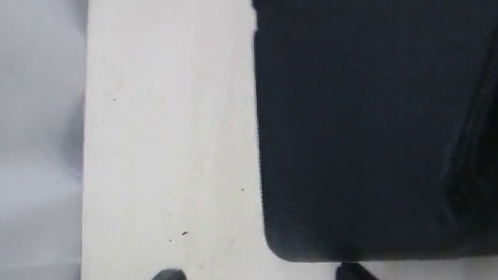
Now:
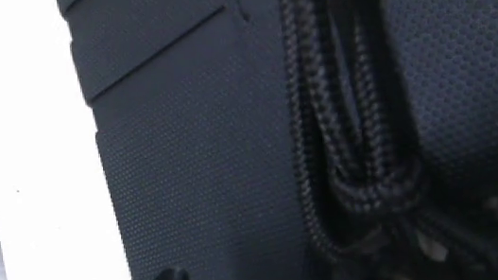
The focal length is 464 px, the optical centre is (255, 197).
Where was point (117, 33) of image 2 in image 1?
out of view
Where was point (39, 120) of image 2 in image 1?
[154, 36]
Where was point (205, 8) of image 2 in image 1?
out of view
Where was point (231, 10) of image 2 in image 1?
out of view
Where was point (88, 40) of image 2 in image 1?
out of view
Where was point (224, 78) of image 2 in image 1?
out of view
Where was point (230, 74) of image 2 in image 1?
out of view
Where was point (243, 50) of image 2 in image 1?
out of view
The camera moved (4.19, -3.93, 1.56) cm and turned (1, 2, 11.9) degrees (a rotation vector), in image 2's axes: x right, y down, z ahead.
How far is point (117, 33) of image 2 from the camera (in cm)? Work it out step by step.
Same point in image 1: out of view, so can't triangulate
Depth: about 16.9 cm
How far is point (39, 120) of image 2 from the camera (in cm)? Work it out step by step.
Same point in image 1: (154, 36)
Lens distortion: small
Corrected for the turn = (154, 36) rotated by (-1, -2, -11.9) degrees = (107, 69)
Shift in x = 107 - 39 = 68 px
Pixels from centre = 107 - 255 = -148 px
Depth = (focal length * move right - pixels from centre * move ahead) / shift = (464 * 4.19 - (-148) * 1.56) / 68 = (1944.16 - (-230.88)) / 68 = 2175.04 / 68 = 32.0 cm
